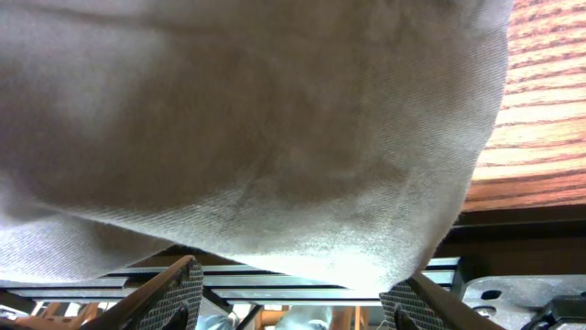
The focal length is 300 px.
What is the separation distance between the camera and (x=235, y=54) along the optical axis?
6.9 cm

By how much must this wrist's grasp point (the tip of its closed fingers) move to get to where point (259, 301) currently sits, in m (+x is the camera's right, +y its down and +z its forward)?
(-0.018, 0.047, 0.082)

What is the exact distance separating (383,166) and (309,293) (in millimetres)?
112

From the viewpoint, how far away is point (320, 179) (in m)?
0.070

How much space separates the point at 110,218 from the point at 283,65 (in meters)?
0.051

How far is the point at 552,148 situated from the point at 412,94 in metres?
0.062

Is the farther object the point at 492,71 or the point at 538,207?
the point at 538,207

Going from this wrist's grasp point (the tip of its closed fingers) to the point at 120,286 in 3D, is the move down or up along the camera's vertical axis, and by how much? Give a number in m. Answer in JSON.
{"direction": "down", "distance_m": 0.042}

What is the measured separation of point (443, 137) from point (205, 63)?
59 mm

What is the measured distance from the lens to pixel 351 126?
7.1 cm

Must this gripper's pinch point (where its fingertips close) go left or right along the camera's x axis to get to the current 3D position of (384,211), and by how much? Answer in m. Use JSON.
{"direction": "right", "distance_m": 0.023}

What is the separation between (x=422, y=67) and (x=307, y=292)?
12.9 centimetres

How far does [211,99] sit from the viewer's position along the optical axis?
6.8 cm

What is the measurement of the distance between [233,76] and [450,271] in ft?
0.392

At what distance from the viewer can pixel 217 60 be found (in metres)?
0.069

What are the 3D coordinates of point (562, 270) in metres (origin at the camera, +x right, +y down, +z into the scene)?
(0.095, 0.037, 0.102)

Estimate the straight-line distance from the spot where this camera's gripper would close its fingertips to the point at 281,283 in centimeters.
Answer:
6.7

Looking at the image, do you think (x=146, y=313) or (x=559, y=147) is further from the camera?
(x=559, y=147)

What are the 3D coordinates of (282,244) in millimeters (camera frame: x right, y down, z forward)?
(-2, 19, 70)

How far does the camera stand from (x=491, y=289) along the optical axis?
0.372ft

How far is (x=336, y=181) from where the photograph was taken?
0.231 feet

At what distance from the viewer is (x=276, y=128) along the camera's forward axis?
0.070 m

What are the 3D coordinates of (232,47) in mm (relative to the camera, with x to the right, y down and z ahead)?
(-14, -27, 69)

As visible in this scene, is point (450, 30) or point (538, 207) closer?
point (450, 30)

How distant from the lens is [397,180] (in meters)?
0.072
